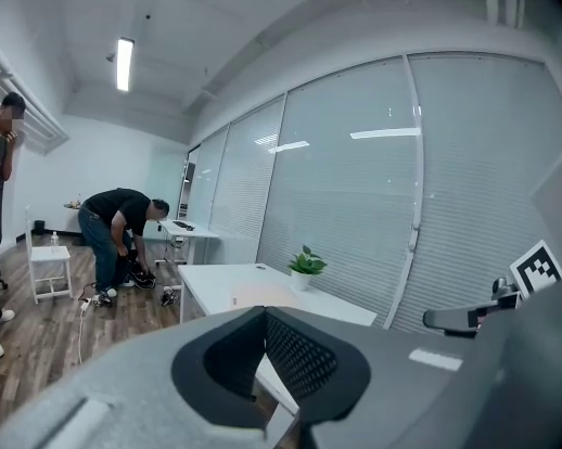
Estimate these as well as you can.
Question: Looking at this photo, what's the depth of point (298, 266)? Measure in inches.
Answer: 31.2

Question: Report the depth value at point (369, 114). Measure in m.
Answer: 0.911

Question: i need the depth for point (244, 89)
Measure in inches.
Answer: 80.1

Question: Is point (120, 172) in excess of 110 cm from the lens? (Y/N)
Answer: Y

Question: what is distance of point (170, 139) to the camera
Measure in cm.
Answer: 320.0

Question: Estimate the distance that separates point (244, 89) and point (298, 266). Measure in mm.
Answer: 2646

